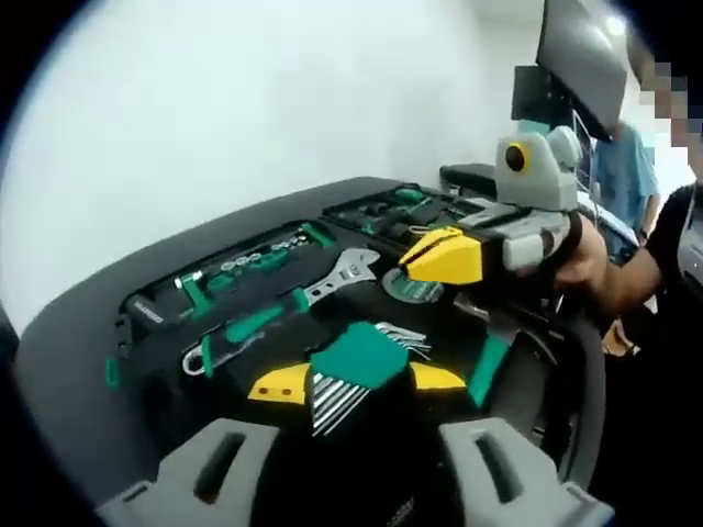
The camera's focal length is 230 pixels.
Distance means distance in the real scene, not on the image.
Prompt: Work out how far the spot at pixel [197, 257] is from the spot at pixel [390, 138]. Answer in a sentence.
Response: I'd say 76.8 cm.

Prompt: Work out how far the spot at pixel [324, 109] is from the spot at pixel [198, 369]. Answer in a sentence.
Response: I'd say 64.2 cm.

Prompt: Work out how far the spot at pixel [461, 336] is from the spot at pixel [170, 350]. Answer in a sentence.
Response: I'd say 21.0 cm.

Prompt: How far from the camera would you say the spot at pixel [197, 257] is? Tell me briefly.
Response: Close to 25.0 cm.

